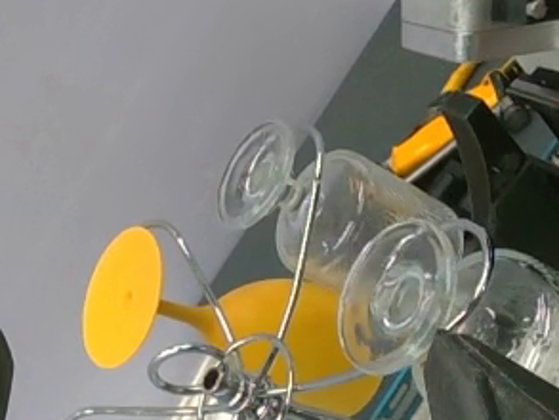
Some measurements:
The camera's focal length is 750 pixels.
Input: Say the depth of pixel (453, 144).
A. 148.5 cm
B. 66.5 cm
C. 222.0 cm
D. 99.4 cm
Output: B.
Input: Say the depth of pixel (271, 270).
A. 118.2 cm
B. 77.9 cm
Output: B.
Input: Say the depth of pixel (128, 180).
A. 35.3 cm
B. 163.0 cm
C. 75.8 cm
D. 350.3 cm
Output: C.
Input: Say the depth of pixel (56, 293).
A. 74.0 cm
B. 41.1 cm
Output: A.
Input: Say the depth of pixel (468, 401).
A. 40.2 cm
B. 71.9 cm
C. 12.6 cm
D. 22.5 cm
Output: C.
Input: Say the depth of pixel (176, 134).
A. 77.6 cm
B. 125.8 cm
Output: A.
